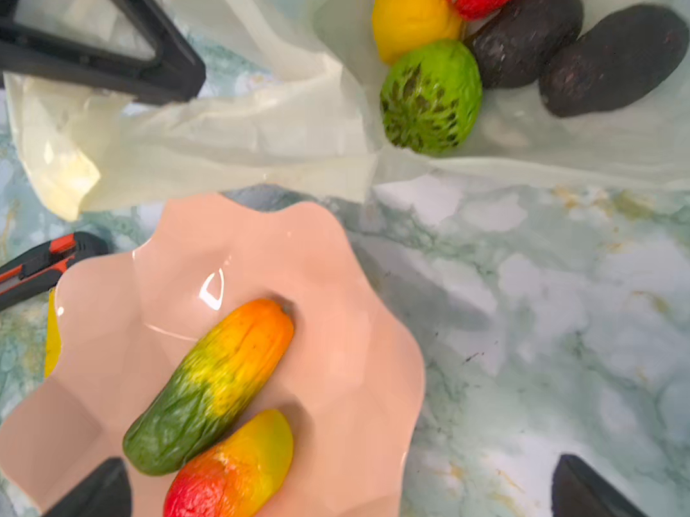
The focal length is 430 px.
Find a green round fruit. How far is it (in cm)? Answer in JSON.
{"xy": [431, 96], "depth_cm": 26.0}
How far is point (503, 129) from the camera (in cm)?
31.3
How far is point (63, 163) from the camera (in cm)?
12.9
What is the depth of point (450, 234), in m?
0.297
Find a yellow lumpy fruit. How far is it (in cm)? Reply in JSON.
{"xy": [409, 3], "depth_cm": 28.8}
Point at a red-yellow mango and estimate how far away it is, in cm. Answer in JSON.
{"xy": [228, 479], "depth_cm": 23.2}
